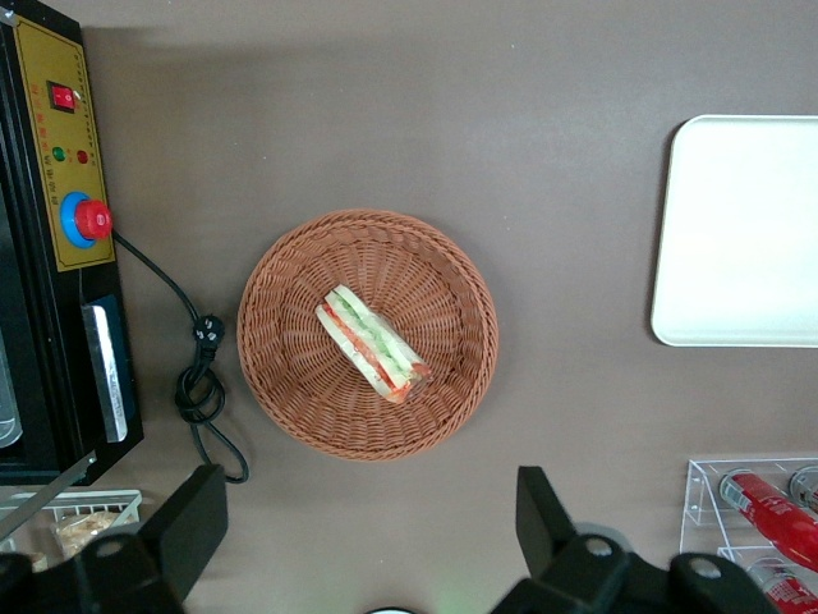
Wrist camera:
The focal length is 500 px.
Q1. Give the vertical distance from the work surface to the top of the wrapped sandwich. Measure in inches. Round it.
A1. 5

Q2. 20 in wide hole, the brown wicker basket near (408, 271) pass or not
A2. Yes.

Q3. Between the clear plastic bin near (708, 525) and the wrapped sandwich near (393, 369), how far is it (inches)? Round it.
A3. 20

